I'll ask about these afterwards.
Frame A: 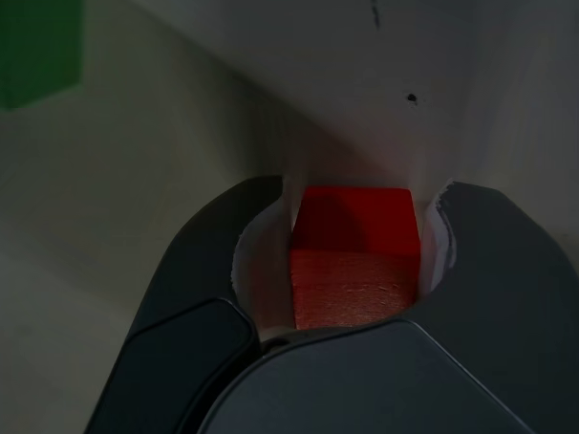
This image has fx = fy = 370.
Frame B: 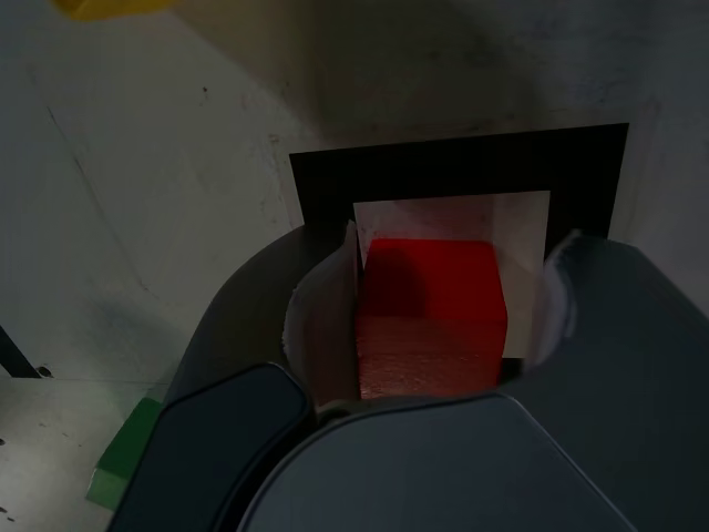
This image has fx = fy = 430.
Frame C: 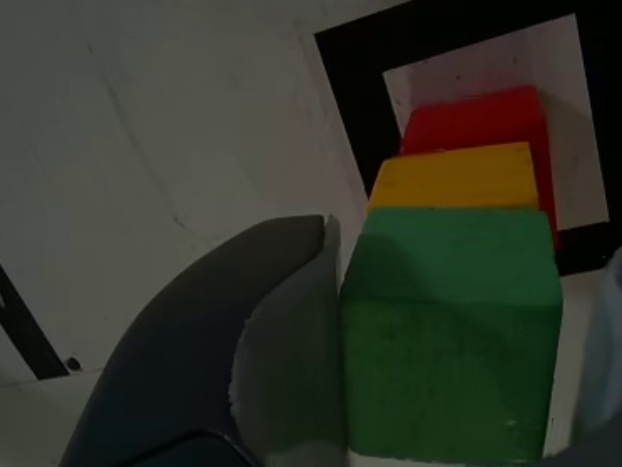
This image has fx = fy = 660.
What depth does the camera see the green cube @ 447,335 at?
The z-distance from the camera to the green cube @ 447,335 is 107 mm.
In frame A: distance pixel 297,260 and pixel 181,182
The straight-line distance between pixel 297,260 and pixel 181,182 is 72 mm.
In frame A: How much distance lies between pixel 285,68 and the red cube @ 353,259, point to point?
The straight-line distance between pixel 285,68 and the red cube @ 353,259 is 68 mm.
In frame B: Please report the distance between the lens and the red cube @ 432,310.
The camera is separated from the red cube @ 432,310 by 116 mm.
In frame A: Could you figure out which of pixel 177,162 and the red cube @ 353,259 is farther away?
Measured from the camera, the farther of pixel 177,162 and the red cube @ 353,259 is pixel 177,162.
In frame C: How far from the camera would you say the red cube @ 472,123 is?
Relative to the camera, the red cube @ 472,123 sits at a depth of 193 mm.
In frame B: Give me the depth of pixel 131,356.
The distance between the lens and pixel 131,356 is 209 mm.
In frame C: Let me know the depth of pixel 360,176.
The depth of pixel 360,176 is 237 mm.
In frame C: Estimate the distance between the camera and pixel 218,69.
Looking through the camera, pixel 218,69 is about 232 mm away.
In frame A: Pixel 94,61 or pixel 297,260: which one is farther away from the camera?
Comparing pixel 297,260 and pixel 94,61, the more distant object is pixel 94,61.
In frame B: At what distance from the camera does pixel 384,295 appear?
The scene depth at pixel 384,295 is 123 mm.
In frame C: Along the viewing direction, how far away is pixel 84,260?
The range from the camera to pixel 84,260 is 283 mm.
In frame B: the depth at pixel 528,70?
From where the picture was taken, pixel 528,70 is about 113 mm away.
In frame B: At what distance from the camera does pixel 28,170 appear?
Seen from the camera, pixel 28,170 lies at a depth of 158 mm.
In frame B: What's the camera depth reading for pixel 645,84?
The camera is separated from pixel 645,84 by 110 mm.
